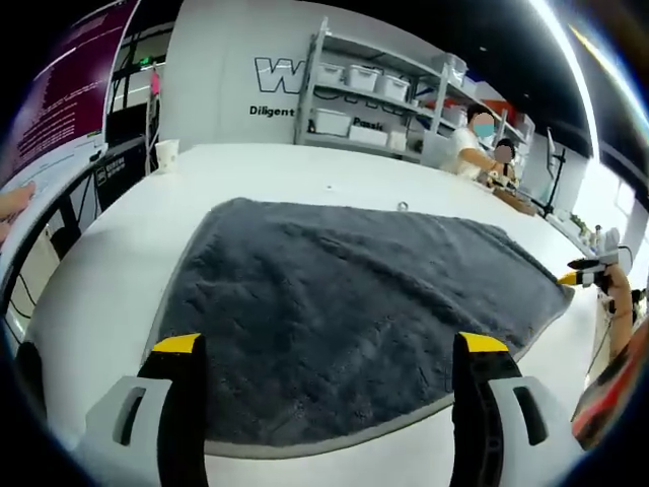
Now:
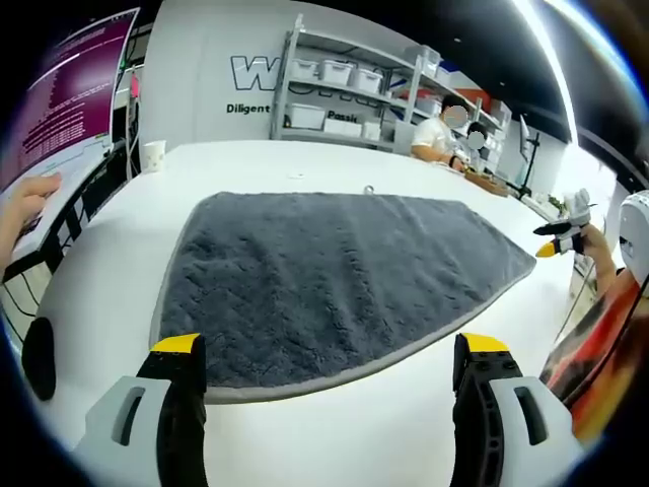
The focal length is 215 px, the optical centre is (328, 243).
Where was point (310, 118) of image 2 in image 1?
[336, 124]
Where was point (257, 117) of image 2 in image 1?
[280, 120]
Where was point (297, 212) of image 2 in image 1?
[323, 231]
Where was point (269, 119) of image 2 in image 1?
[293, 123]
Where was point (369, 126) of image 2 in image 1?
[395, 135]
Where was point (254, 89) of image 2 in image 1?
[278, 92]
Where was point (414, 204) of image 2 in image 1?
[451, 226]
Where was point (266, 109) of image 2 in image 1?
[290, 112]
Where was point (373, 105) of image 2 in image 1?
[399, 113]
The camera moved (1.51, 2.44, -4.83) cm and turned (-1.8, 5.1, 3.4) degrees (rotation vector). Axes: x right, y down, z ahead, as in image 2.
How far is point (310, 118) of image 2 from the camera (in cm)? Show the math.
In image 1: (336, 124)
Lens distortion: too large to triangulate
Depth by eye ≈ 210.1 cm
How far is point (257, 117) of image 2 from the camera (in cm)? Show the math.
In image 1: (280, 120)
Lens distortion: too large to triangulate
Depth by eye ≈ 217.4 cm
